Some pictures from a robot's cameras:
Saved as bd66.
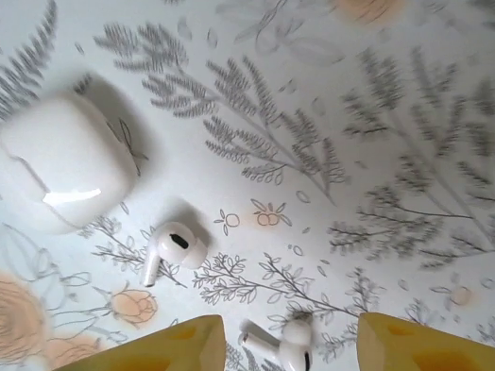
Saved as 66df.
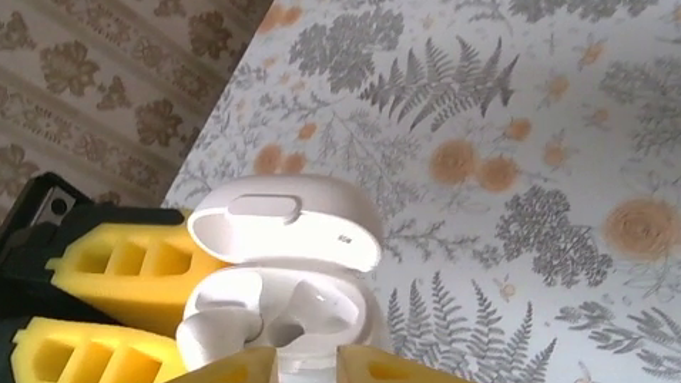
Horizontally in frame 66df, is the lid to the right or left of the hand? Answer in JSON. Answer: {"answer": "left"}
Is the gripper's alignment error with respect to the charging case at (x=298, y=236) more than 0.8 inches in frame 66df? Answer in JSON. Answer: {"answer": false}
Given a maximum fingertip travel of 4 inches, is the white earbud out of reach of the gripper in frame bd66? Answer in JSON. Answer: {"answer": false}
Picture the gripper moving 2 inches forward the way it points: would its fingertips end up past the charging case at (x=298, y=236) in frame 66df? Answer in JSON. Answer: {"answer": true}
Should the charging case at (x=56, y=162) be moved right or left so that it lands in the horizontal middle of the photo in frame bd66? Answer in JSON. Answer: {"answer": "right"}
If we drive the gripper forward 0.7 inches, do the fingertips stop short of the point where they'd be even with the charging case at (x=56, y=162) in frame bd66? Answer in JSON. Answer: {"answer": true}
